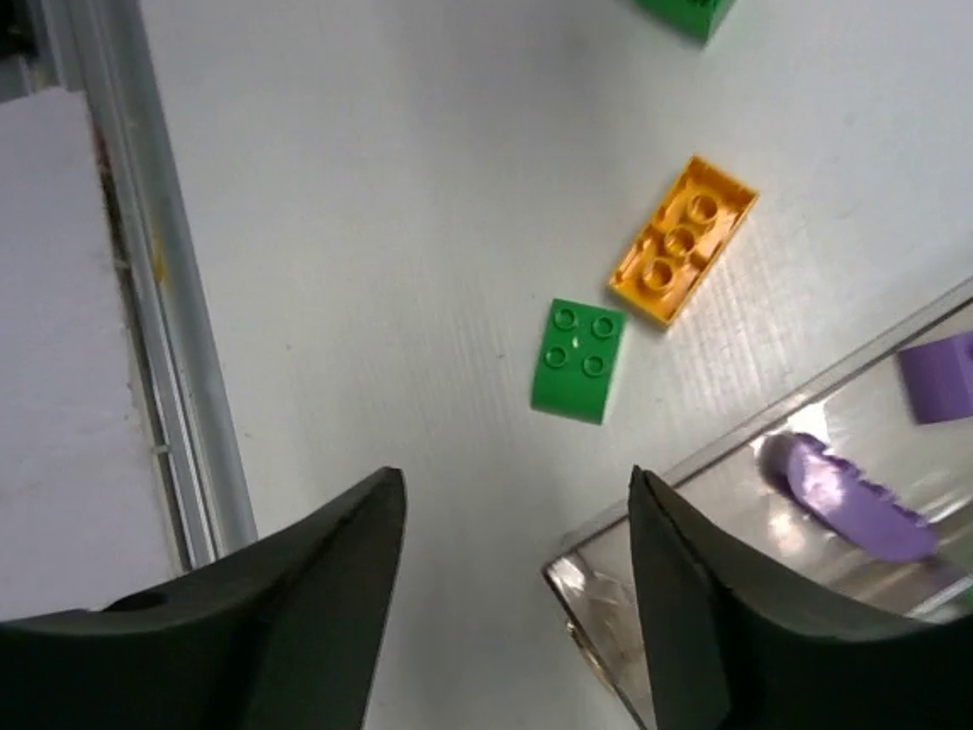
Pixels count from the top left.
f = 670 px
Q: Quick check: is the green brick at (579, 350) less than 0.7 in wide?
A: No
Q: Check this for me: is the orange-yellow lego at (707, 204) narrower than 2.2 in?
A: Yes
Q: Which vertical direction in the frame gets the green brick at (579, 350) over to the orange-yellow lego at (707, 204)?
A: up
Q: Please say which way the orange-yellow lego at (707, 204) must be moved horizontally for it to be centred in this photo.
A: left
